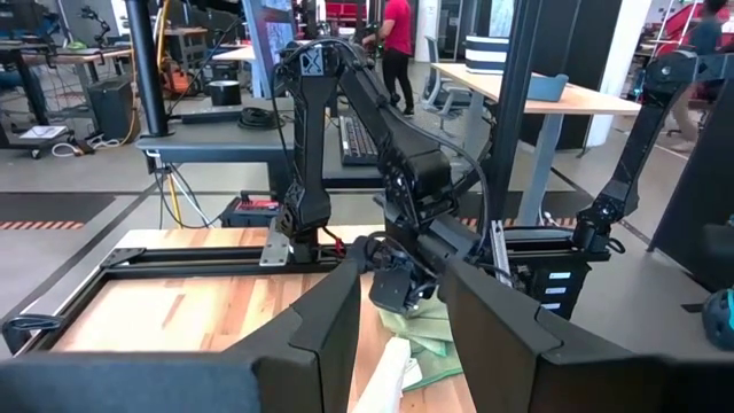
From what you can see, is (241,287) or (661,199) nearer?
(241,287)

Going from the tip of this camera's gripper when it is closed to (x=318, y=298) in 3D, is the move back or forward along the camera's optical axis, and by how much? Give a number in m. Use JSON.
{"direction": "back", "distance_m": 0.031}

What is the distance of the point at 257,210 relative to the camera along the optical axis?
6.256 ft

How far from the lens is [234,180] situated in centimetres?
306.2

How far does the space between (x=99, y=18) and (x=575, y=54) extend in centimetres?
506.6

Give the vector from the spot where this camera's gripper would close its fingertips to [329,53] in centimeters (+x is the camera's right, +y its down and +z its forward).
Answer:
(-6.4, -22.9, 38.7)

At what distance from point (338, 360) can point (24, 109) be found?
5411 mm

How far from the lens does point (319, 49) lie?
0.497 m

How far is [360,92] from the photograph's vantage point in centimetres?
46.5

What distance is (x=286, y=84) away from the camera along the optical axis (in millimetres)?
548

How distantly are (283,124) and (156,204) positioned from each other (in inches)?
83.49

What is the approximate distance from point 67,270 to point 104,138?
236.7 centimetres

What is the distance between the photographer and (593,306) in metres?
1.976

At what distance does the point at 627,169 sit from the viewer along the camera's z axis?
0.698 meters

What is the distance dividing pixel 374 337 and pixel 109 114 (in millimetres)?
4315

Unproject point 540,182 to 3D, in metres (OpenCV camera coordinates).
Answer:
(1.152, -0.183, 2.500)

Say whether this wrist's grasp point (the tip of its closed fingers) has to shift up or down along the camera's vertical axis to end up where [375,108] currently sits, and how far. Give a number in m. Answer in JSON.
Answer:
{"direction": "up", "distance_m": 0.142}

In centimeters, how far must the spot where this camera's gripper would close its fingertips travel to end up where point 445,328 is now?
51.1

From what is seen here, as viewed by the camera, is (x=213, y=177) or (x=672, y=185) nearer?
(x=213, y=177)

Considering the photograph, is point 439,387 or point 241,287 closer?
point 439,387

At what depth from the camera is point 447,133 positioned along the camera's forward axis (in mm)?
4359

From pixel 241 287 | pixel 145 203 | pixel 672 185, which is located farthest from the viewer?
pixel 672 185

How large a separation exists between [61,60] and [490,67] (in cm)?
398.3

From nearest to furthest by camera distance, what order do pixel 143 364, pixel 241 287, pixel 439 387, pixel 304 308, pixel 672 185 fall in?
1. pixel 143 364
2. pixel 304 308
3. pixel 439 387
4. pixel 241 287
5. pixel 672 185

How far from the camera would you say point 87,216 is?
259.3 centimetres

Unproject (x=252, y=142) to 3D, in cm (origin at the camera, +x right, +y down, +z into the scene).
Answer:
(-32.1, -18.4, 101.5)

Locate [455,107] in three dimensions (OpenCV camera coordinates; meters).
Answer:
(1.010, -1.211, 4.374)
